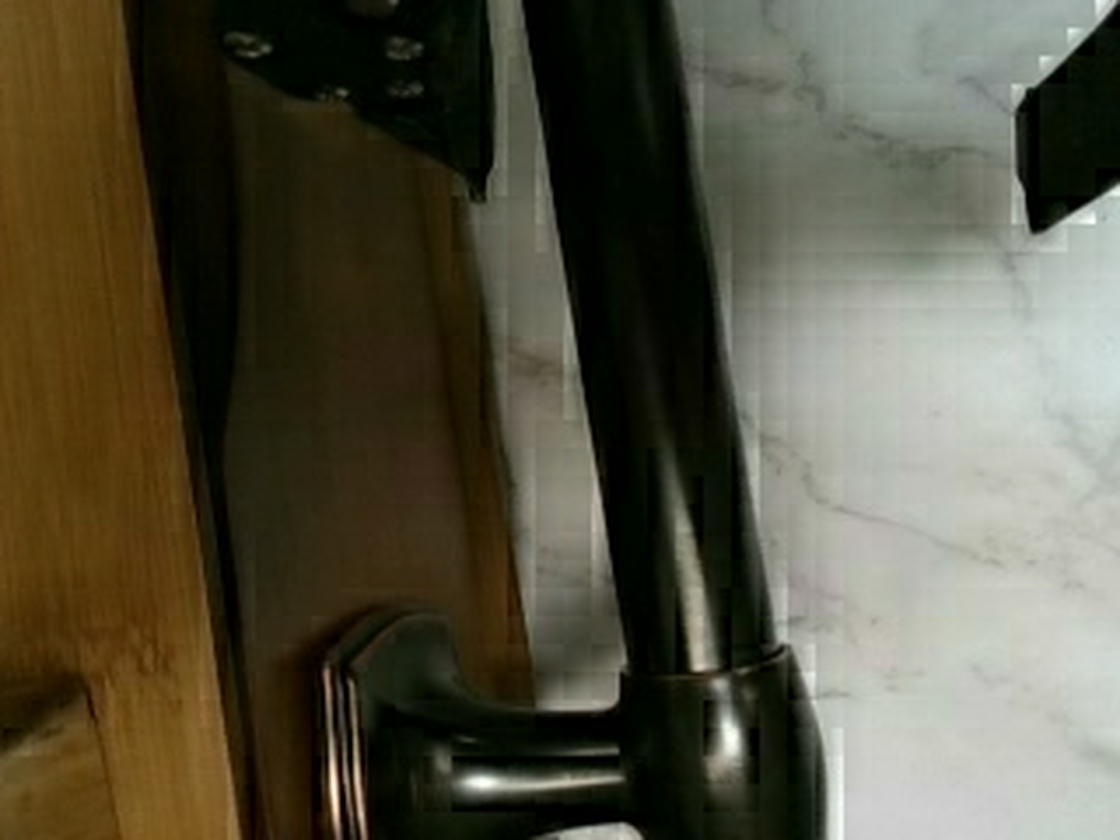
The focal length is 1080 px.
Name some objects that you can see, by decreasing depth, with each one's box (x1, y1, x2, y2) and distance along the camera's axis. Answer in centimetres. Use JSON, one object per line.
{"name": "black metal handle", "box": [525, 0, 777, 676], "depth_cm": 14.9}
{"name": "black metal handle", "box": [322, 609, 826, 840], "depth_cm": 14.4}

